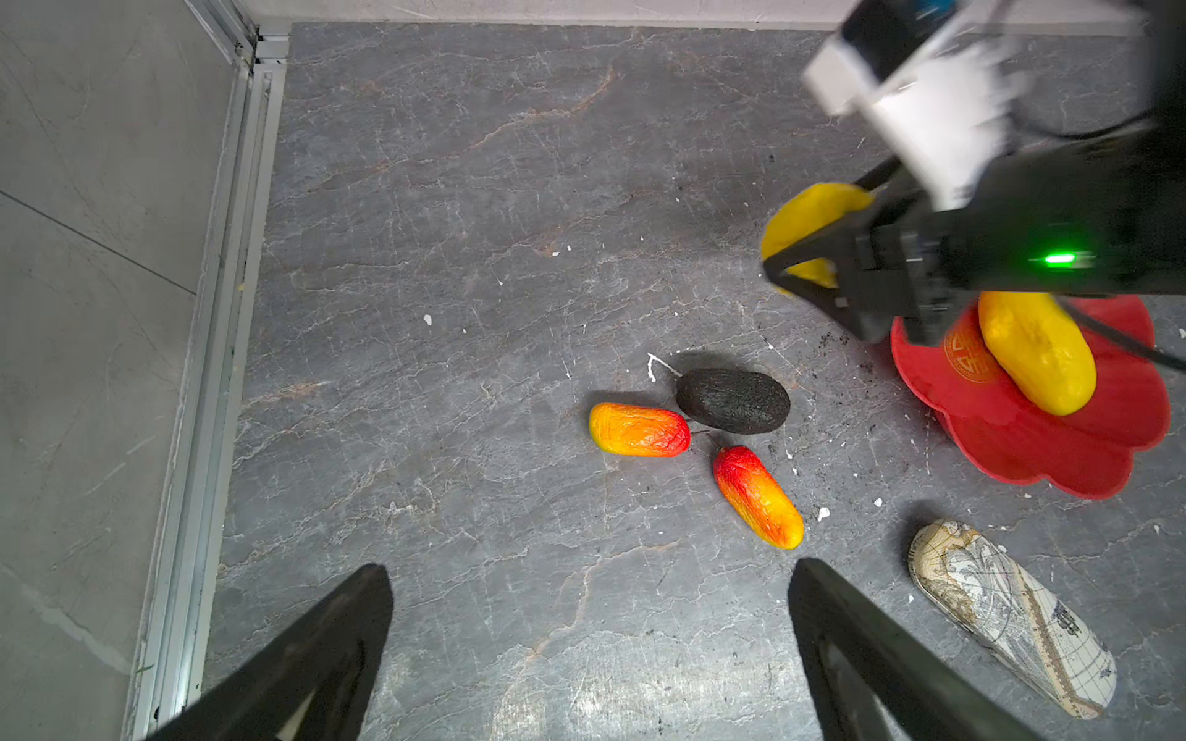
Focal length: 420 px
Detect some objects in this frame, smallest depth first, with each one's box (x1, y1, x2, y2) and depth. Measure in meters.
1. red and yellow fruit: [713, 446, 804, 550]; 0.327 m
2. red and yellow fruit: [589, 403, 691, 458]; 0.328 m
3. dark avocado: [676, 369, 790, 435]; 0.329 m

